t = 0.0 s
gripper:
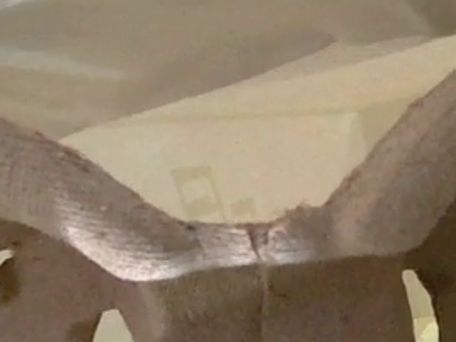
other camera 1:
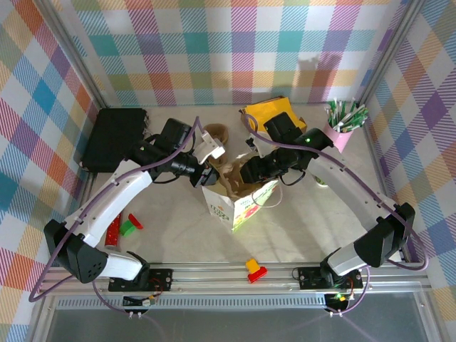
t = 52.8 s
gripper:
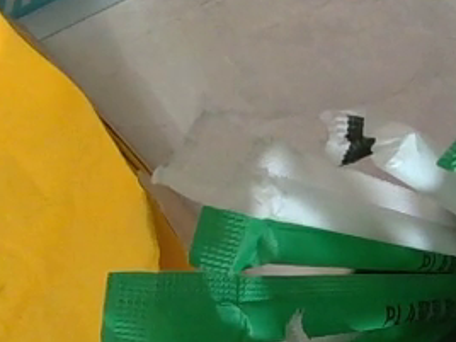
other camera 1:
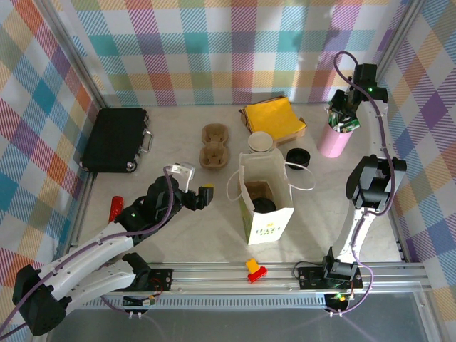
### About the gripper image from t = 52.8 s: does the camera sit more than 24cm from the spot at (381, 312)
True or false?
False

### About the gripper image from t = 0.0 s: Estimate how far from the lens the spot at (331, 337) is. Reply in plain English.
Measured from the camera, the spot at (331, 337) is 6.9cm away.

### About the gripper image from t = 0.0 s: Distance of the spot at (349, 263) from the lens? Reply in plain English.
The z-distance from the camera to the spot at (349, 263) is 7.0cm.

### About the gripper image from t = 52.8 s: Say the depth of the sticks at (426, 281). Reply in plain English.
The z-distance from the camera to the sticks at (426, 281) is 15.4cm.

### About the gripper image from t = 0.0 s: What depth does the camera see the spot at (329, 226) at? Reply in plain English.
The spot at (329, 226) is at a depth of 6.8cm.

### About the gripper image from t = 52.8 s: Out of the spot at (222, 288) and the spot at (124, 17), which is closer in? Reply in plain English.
For the spot at (222, 288) versus the spot at (124, 17), closer to the camera is the spot at (222, 288).

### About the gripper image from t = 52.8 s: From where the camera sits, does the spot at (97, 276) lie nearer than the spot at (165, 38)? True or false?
True

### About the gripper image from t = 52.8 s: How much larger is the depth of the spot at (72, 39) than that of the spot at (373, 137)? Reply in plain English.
Subtracting the depth of the spot at (373, 137) from that of the spot at (72, 39) gives 28.2cm.

